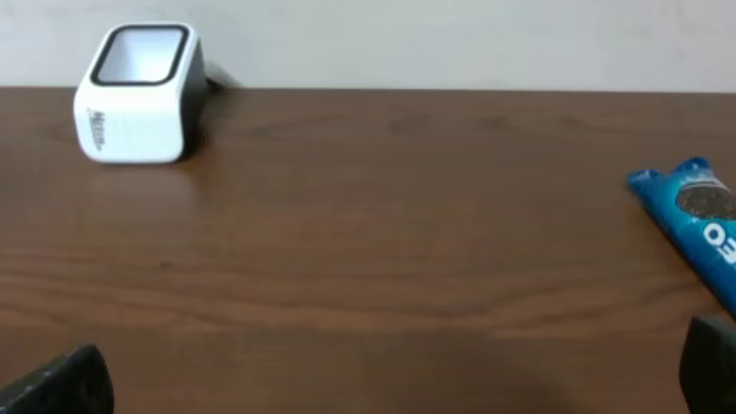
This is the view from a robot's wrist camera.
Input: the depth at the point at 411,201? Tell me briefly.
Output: Depth: 43.7 centimeters.
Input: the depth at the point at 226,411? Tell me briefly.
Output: Depth: 28.7 centimeters.
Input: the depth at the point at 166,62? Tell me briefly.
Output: Depth: 47.3 centimeters.
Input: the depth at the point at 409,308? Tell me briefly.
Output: Depth: 34.3 centimeters.
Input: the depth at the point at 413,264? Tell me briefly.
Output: Depth: 37.7 centimeters.
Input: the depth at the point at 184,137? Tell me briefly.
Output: Depth: 46.9 centimeters.
